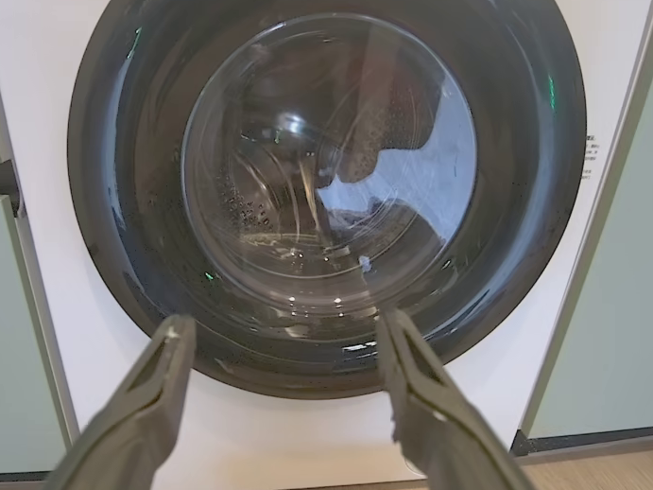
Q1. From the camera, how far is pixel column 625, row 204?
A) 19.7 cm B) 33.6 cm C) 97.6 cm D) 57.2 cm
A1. D)

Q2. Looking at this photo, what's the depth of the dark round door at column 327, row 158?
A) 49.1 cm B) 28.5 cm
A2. A)

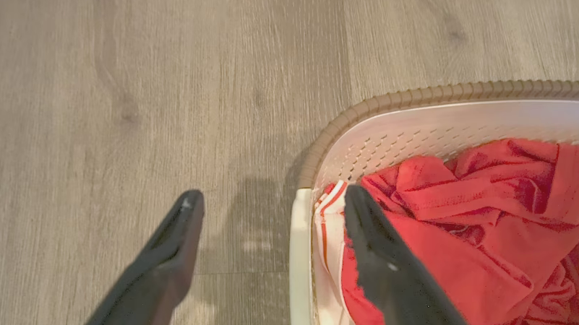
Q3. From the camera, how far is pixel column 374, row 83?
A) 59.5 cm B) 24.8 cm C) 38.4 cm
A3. C)

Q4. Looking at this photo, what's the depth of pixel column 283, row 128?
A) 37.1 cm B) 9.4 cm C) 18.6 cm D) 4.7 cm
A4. A)

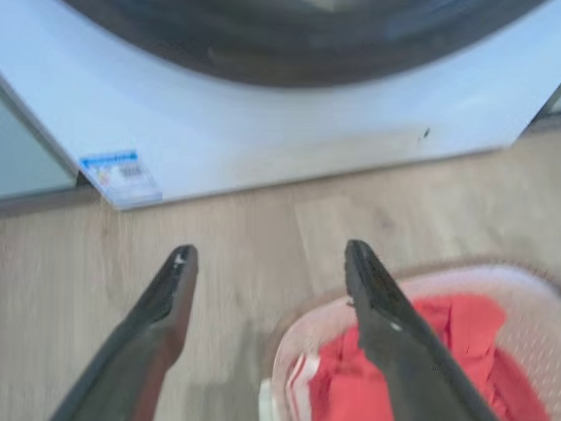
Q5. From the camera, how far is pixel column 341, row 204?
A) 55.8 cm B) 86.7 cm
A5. A)

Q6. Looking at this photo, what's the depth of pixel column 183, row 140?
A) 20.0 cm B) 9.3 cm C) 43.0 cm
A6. C)

